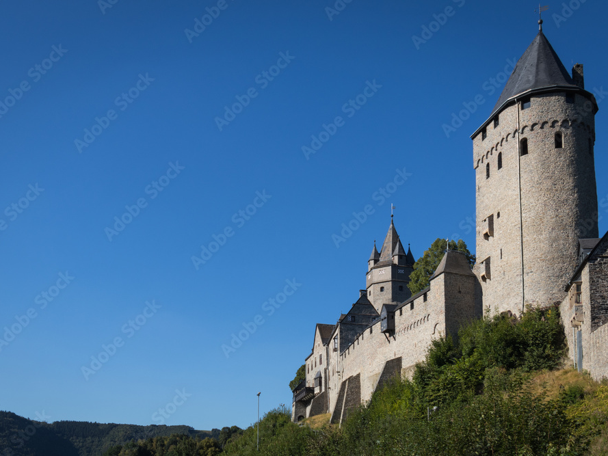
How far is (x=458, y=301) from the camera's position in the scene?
132 ft

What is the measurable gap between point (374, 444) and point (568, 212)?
15.1 m

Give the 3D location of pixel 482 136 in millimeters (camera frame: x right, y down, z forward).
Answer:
(10106, -5187, 42076)

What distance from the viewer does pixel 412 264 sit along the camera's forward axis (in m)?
69.6

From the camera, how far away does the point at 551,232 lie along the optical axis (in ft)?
119

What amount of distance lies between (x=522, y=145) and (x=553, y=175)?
2333mm

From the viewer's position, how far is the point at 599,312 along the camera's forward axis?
30319mm

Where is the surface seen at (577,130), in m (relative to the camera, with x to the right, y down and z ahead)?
(13.82, -4.91, 37.63)

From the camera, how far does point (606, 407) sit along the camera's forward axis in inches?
964

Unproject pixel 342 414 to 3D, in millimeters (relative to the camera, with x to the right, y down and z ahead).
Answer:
(2553, 12437, 49382)

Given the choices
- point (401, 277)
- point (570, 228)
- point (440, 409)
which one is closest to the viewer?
point (440, 409)

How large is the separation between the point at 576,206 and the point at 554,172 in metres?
2.03

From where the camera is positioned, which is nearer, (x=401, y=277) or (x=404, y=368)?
(x=404, y=368)

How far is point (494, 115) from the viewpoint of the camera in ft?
133

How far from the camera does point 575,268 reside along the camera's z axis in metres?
35.4

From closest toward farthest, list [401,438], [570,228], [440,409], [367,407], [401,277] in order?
1. [401,438]
2. [440,409]
3. [570,228]
4. [367,407]
5. [401,277]

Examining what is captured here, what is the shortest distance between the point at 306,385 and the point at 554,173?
1505 inches

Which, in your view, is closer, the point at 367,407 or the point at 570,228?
the point at 570,228

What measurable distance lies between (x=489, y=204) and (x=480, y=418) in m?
21.5

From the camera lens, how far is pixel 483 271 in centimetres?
3947

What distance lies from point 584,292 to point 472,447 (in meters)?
14.0

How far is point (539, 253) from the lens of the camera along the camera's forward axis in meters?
36.2

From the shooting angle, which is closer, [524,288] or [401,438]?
[401,438]
